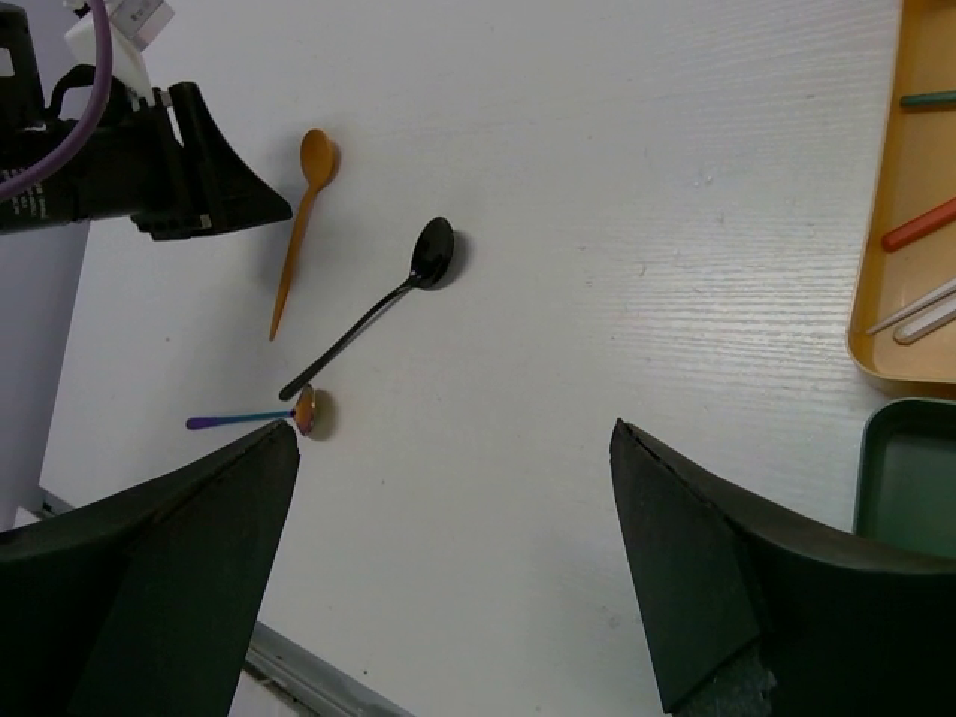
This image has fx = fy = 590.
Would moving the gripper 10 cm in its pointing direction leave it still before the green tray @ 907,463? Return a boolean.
False
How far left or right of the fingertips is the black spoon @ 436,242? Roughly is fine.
From here, 2 cm to the left.
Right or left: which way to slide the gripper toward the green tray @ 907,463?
Right for the green tray @ 907,463.
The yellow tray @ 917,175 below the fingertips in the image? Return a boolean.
False.
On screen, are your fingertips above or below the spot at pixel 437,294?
The fingertips appear below the spot at pixel 437,294 in the camera image.
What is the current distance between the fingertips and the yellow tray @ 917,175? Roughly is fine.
The yellow tray @ 917,175 is 24 cm away.
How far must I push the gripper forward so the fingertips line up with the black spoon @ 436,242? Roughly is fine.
22 cm.
